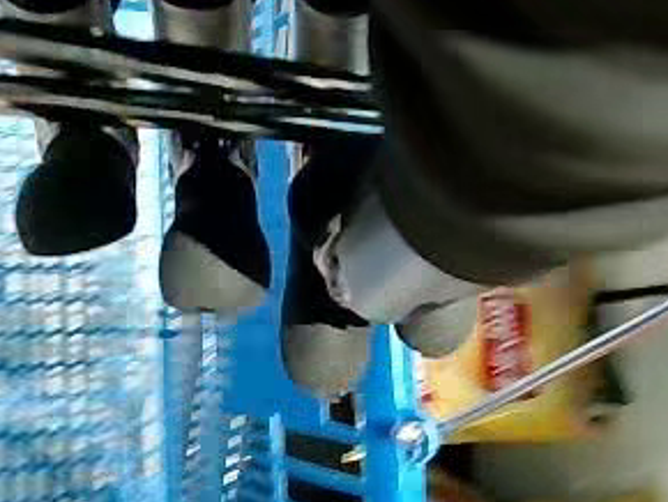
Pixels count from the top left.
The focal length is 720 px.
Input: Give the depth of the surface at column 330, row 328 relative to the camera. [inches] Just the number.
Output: 5.0
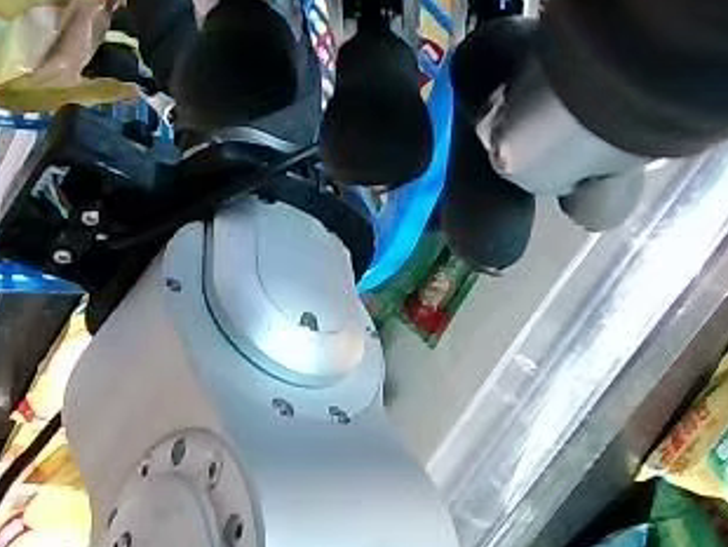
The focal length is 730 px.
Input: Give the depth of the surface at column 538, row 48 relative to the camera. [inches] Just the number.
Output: 3.3
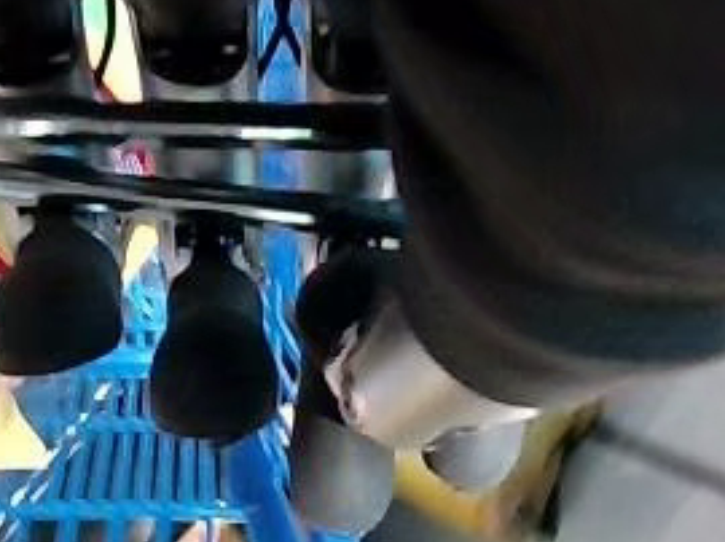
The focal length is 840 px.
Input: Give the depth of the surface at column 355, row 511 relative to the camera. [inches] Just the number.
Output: 4.8
